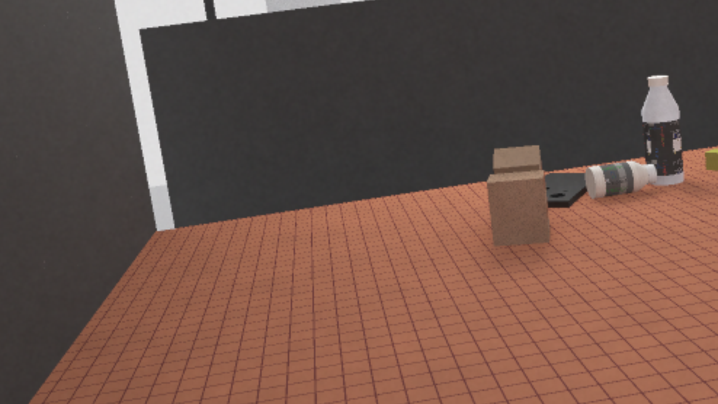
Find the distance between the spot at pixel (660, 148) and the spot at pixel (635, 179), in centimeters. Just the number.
7.7

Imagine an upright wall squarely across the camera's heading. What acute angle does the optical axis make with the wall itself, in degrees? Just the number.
78

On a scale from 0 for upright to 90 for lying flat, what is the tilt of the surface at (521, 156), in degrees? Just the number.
63

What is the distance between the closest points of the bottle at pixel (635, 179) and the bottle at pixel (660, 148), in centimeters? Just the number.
1.4

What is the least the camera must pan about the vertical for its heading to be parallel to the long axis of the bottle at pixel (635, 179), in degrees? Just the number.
89

